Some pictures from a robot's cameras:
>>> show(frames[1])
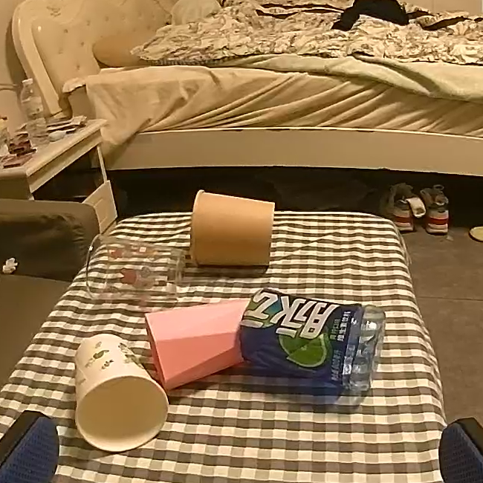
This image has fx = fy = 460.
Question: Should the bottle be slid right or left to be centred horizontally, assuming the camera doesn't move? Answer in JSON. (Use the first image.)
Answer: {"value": "right"}

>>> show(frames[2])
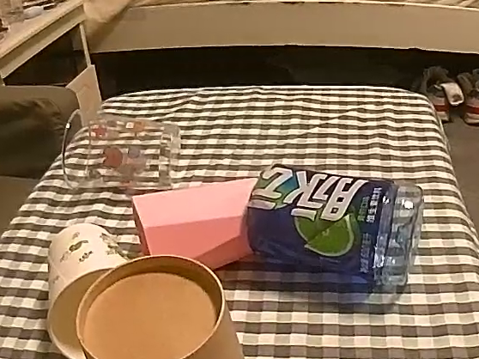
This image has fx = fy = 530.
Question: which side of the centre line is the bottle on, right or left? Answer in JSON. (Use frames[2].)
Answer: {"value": "right"}

